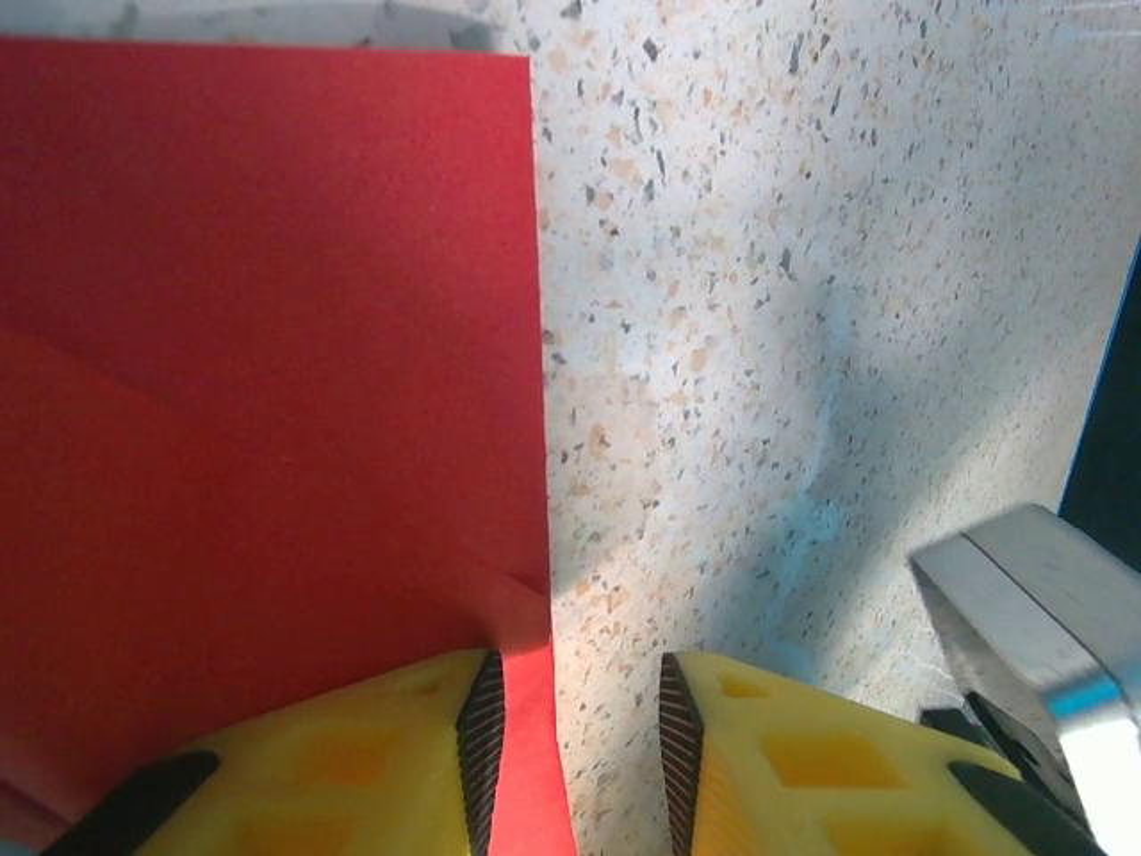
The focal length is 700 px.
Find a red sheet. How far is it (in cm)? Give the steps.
Location: (275, 489)
Edges: (286, 50), (286, 701)
Span in the image = 701 - 50 = 651 px
Physical span ≈ 6.1 cm
Distance = focal length * physical span / span in the image = 700 * 6.1 / 651 = 6.6 cm
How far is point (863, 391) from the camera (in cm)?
16.3
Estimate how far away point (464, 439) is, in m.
0.08
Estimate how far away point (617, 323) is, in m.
0.09
